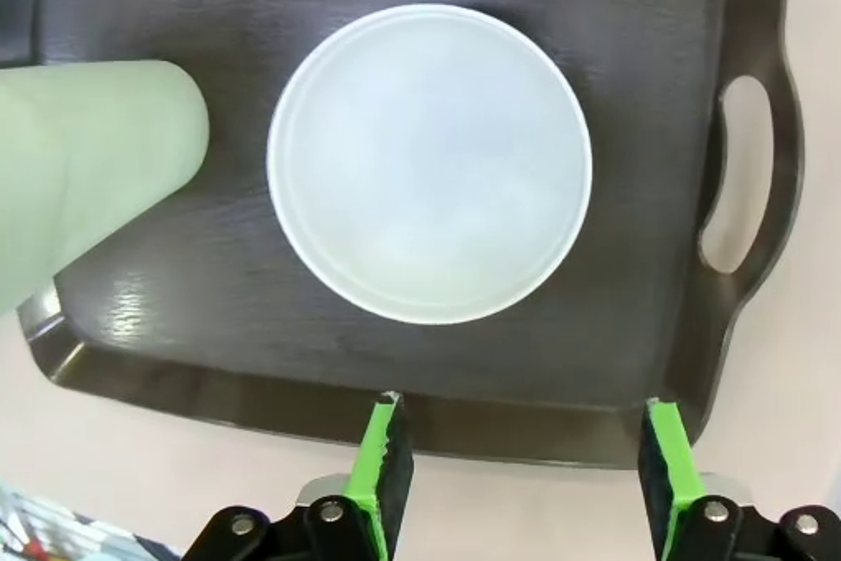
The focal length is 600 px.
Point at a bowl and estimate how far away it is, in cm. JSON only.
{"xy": [429, 160], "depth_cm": 24.5}
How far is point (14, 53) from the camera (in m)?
0.23
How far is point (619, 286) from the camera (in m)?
0.27
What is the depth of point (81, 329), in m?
0.30
